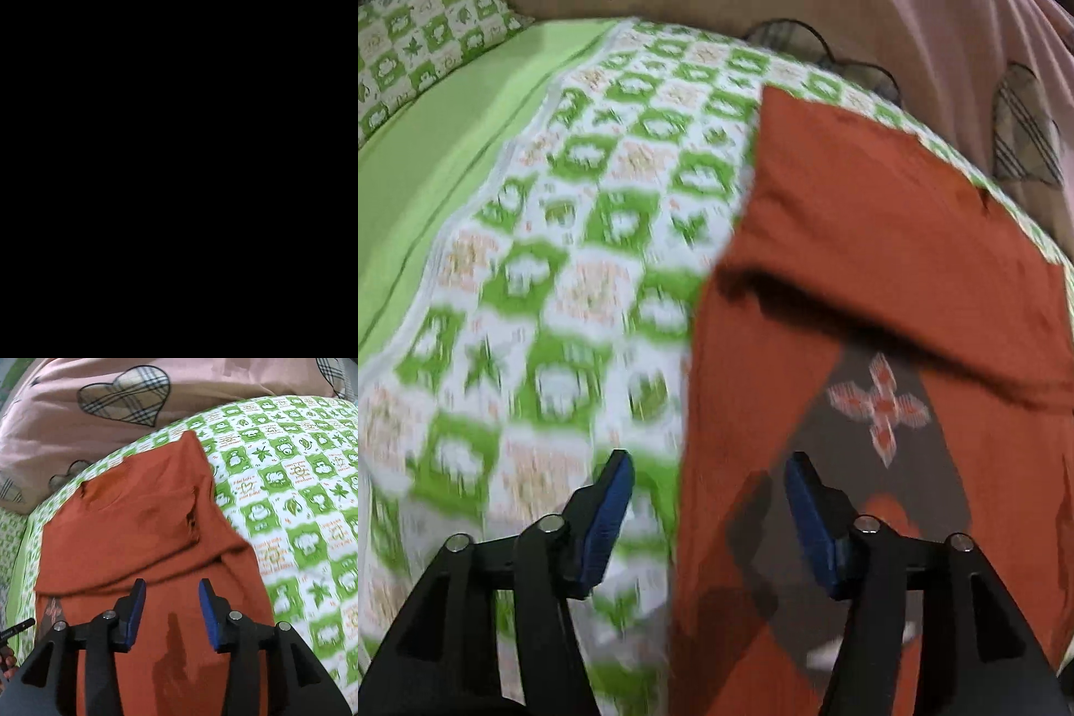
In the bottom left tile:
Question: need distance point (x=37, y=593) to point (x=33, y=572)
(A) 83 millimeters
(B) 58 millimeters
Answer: (A)

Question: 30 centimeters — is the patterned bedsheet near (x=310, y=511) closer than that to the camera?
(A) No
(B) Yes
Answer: (B)

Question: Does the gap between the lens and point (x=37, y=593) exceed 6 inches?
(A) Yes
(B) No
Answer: (A)

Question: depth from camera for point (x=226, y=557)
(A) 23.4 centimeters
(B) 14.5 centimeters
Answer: (B)

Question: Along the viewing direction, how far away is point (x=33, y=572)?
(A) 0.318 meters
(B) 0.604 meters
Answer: (A)

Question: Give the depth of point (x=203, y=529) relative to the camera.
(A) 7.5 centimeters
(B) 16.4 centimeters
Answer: (B)

